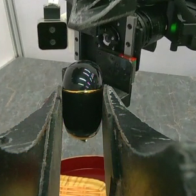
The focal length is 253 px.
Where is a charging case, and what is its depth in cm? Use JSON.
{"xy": [82, 107], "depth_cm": 13.2}
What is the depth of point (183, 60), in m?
0.80
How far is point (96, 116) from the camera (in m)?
0.14
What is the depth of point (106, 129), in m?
0.12
